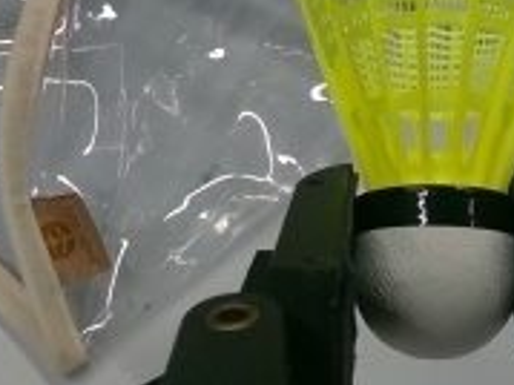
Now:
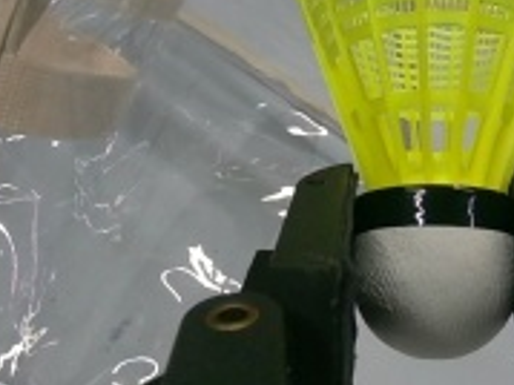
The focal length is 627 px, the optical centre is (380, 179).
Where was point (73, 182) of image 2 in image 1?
[149, 47]
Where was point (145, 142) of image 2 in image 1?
[215, 16]
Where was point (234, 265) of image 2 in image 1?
[319, 113]
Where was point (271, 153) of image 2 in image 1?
hidden
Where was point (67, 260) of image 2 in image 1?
[152, 110]
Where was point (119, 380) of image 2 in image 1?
[217, 208]
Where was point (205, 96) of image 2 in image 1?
out of view
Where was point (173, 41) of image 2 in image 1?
out of view
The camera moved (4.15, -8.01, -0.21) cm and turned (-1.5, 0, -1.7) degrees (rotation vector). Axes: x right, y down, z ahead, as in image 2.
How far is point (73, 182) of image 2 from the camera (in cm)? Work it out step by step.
In image 1: (149, 47)
Lens distortion: small
Corrected for the turn = (149, 47) rotated by (1.5, 0, 1.7) degrees = (152, 23)
Disparity in y = 23 - 182 = -159 px
Pixels from centre = 23 - 179 = -156 px
Depth = (focal length * move down - pixels from centre * move ahead) / disparity = (627 * (-8.01) - (-156) * (-0.21)) / (-159) = (-5022.27 - 32.76) / (-159) = -5055.03 / (-159) = 31.8 cm
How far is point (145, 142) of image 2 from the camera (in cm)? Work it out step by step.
In image 1: (215, 16)
Lens distortion: small
Corrected for the turn = (215, 16) rotated by (1.5, 0, 1.7) degrees = (219, -7)
Disparity in y = -7 - 142 = -149 px
Pixels from centre = -7 - 179 = -186 px
Depth = (focal length * move down - pixels from centre * move ahead) / disparity = (627 * (-8.01) - (-186) * (-0.21)) / (-149) = (-5022.27 - 39.06) / (-149) = -5061.33 / (-149) = 34.0 cm
